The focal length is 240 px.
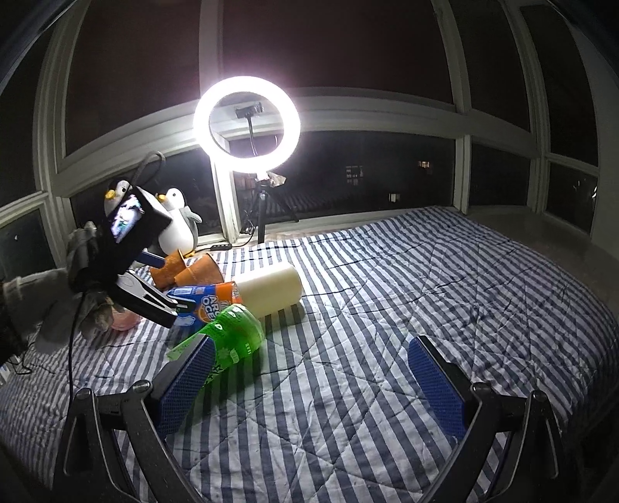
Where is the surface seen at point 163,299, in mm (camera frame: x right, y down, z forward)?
(-173, 36, 240)

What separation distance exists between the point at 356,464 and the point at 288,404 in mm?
100

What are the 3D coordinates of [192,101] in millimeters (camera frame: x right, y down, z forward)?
(-343, -482, 500)

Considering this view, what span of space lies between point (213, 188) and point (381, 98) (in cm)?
63.1

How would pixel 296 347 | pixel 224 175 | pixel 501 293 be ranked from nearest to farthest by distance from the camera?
pixel 296 347 → pixel 501 293 → pixel 224 175

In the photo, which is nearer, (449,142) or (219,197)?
(219,197)

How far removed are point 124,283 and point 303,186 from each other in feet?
2.133

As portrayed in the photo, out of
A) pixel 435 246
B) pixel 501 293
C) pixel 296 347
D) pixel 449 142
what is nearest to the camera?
pixel 296 347

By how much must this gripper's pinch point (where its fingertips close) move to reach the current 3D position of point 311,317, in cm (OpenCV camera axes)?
(-0.1, 3.8, 23.4)

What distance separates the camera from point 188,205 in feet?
2.264

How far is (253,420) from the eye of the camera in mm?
212

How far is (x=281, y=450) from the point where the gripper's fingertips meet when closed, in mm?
150

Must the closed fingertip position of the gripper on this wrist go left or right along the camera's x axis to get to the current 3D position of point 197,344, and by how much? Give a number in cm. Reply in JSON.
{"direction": "left", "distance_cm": 5.4}

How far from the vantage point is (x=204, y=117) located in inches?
17.55

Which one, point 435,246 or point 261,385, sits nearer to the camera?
point 261,385

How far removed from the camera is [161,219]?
199mm

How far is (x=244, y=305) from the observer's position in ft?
1.075

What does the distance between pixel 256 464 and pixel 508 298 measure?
18.34 inches

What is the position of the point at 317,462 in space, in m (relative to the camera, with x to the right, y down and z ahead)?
(0.006, 0.179, 0.167)

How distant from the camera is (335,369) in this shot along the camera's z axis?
0.269 metres

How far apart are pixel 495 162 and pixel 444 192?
374mm

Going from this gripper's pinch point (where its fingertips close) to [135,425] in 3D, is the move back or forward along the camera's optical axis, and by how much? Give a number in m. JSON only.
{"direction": "back", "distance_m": 0.083}

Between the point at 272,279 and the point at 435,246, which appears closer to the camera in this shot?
the point at 272,279

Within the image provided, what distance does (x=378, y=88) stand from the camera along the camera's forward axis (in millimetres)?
612

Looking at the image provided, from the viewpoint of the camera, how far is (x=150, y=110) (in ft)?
1.607

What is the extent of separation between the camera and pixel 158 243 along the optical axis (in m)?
0.633

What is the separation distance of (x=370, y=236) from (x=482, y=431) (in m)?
0.593
